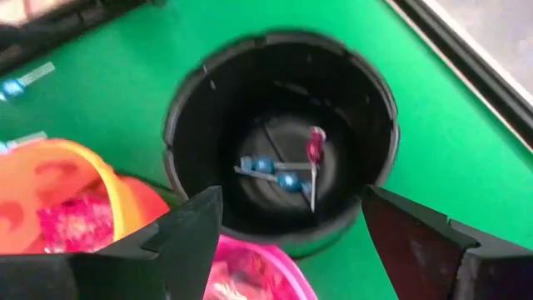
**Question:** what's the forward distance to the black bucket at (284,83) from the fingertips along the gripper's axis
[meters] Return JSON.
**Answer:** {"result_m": 0.205}

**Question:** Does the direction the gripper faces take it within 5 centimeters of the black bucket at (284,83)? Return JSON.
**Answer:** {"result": true}

